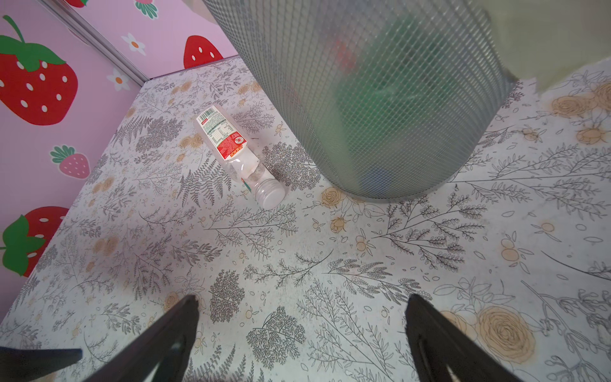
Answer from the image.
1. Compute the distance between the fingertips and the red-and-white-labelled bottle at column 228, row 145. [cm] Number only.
27.7
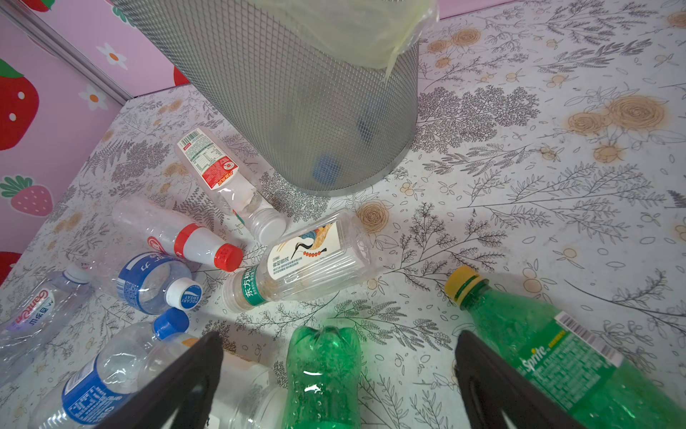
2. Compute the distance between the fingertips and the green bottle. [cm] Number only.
10.8
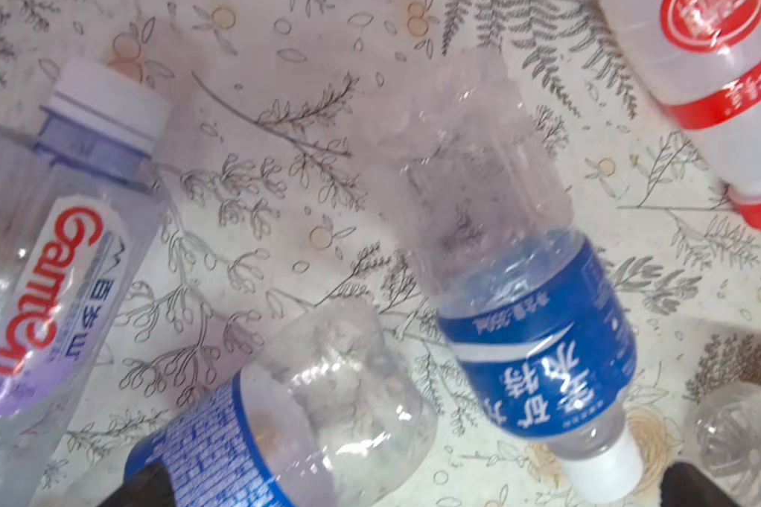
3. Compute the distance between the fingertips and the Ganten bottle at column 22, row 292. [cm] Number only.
12.1
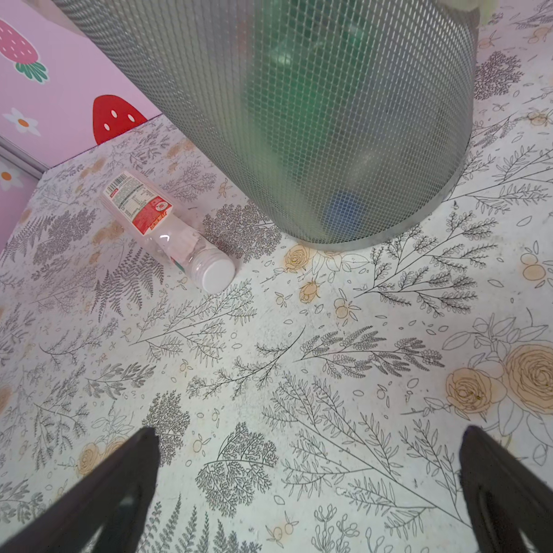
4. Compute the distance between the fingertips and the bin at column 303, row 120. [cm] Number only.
14.6
